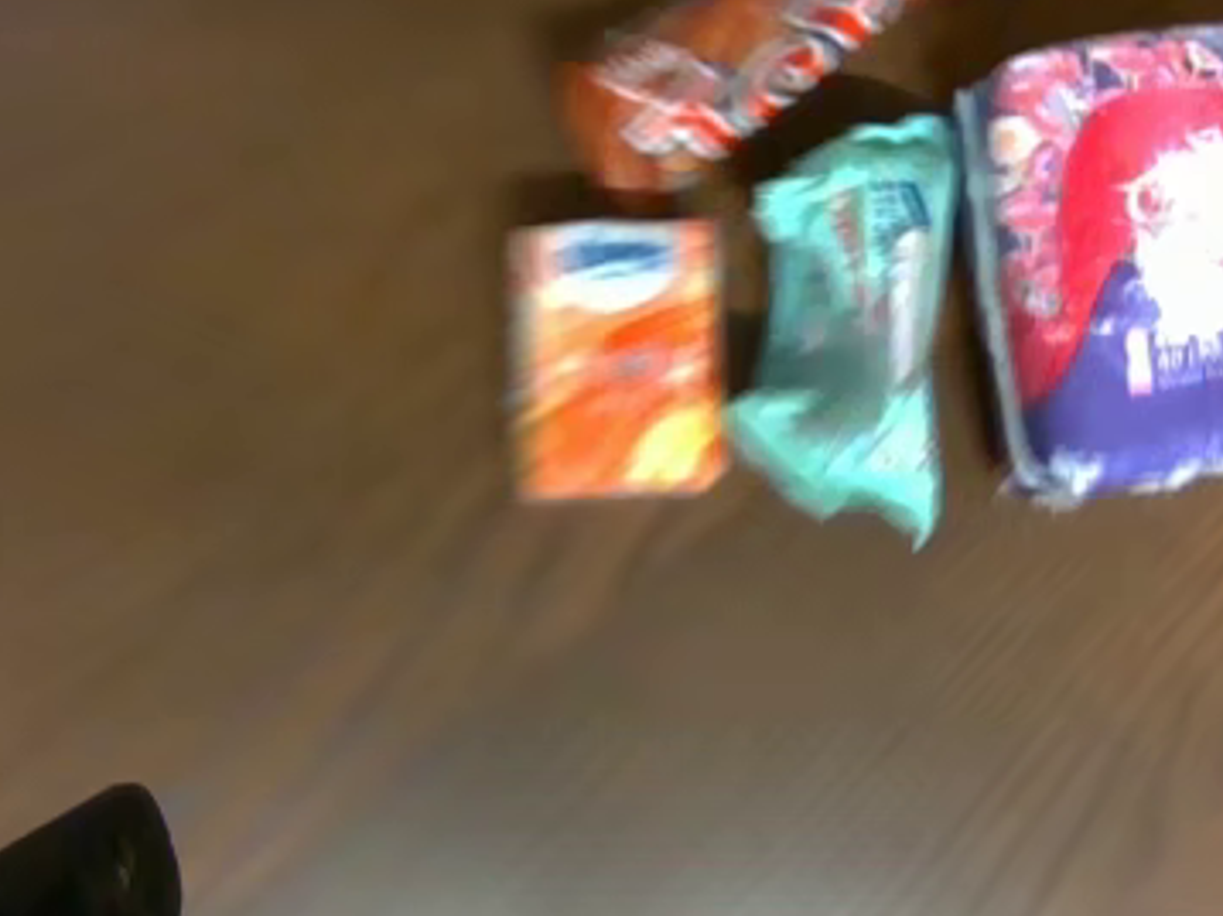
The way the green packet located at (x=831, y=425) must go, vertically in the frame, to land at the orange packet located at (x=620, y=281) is up.
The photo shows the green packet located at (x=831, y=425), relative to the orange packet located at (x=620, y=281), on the right.
